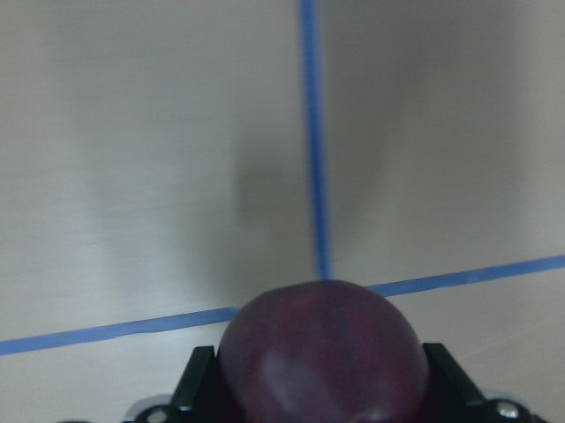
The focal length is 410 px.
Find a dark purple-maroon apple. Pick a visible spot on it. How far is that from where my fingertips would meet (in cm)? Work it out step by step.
Where the fingertips would meet: pixel (316, 359), depth ≈ 16.0 cm
Dark purple-maroon apple: pixel (324, 352), depth ≈ 12.1 cm
Forward = object depth − fingertip depth = 12.1 − 16.0 = -3.9 cm
Right of the fingertips ≈ -0.1 cm
Down from the fingertips ≈ -1.6 cm
Distance = √(forward² + right² + down²) = √((-3.9)² + (-0.1)² + (-1.6)²) = 4.2 cm
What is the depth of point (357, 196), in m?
0.268
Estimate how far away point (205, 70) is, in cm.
23.9
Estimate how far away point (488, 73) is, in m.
0.262
